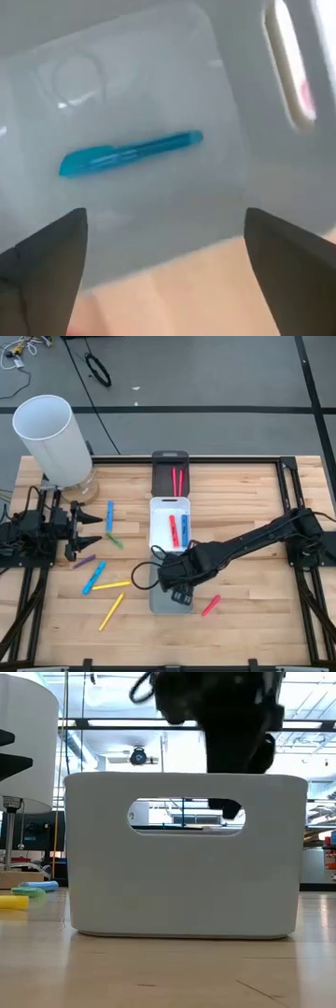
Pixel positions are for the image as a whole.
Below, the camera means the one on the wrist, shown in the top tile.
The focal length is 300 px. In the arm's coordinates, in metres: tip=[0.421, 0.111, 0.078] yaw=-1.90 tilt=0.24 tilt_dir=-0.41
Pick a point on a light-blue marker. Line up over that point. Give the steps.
Light-blue marker: pixel (127, 153)
Spot straight below the gripper: (154, 182)
Gap right in the picture ≈ -0.017 m
Gap up in the picture ≈ 0.019 m
Picture right, in the arm's axes = (cos(yaw), sin(yaw)) = (cos(-1.90), sin(-1.90)) = (-0.323, -0.946)
Picture up, in the arm's axes = (-sin(yaw), cos(yaw)) = (0.946, -0.323)
Move = gap right × picture right + gap up × picture up = -0.017 × (-0.323, -0.946) + 0.019 × (0.946, -0.323) = (0.023, 0.010) m
Target = tip + move = (0.421, 0.111) + (0.023, 0.010) = (0.444, 0.121) m
Distance to move = √(0.023² + 0.010²) = 0.025 m
Already lined up (within 0.02 m)? 0.025 ≥ 0.02, so no
